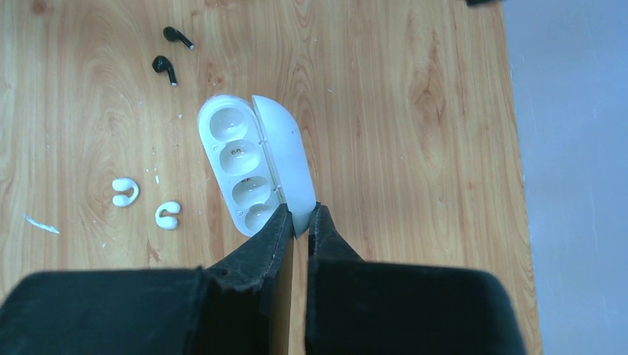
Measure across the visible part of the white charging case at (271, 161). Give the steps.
Physical size ≈ 3.9 cm
Edge pixels: (215, 176), (304, 153)
Size in pixels = sqrt((304 - 215)^2 + (176 - 153)^2) = 92 px
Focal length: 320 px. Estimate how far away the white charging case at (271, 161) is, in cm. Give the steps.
Depth = focal length * physical size / size in pixels = 320 * 3.9 / 92 = 13.6 cm
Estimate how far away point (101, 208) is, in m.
0.31
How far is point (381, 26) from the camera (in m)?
0.42
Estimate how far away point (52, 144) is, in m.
0.30
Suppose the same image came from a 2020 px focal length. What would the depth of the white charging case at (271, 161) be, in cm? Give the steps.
Depth = focal length * physical size / size in pixels = 2020 * 3.9 / 92 = 85.6 cm
